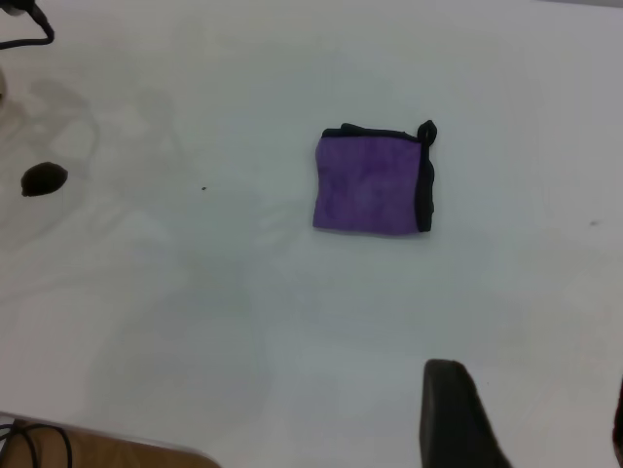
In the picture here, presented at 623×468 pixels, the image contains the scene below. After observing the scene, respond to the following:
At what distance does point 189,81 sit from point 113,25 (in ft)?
0.46

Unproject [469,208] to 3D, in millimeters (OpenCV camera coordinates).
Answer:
(155, -29, 562)

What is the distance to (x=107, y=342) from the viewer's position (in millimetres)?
506

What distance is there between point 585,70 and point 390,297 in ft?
1.16

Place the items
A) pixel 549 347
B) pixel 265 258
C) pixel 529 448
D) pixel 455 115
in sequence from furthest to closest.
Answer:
pixel 455 115, pixel 265 258, pixel 549 347, pixel 529 448

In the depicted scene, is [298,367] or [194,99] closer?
[298,367]

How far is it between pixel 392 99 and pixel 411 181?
0.397ft

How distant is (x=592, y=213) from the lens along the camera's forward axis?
0.55 meters

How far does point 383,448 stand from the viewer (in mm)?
451

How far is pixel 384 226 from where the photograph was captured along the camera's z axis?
0.55 metres

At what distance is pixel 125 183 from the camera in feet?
1.95

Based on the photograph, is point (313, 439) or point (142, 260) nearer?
point (313, 439)

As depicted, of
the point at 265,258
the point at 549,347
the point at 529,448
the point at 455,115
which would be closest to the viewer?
the point at 529,448

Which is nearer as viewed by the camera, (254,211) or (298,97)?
(254,211)

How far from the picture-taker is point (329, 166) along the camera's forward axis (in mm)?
578

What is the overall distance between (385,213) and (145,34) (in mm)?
380

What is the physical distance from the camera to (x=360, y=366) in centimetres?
48.5

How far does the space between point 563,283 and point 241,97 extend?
376mm

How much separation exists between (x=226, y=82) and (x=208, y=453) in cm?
39.9

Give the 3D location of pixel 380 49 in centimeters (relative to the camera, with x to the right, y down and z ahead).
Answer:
(8.5, -21.7, 68.1)

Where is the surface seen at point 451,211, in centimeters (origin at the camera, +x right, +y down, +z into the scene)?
(13.7, -2.6, 56.1)

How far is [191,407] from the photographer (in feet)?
1.55

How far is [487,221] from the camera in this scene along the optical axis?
0.55 metres
